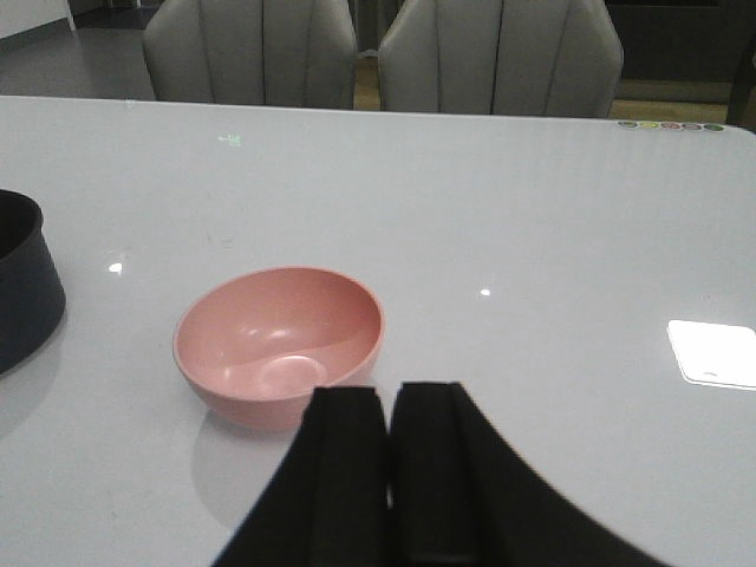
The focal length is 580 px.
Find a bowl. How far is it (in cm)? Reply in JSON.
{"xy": [277, 333], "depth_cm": 42.5}
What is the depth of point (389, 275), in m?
0.522
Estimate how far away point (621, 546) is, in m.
0.071
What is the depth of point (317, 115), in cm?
87.6
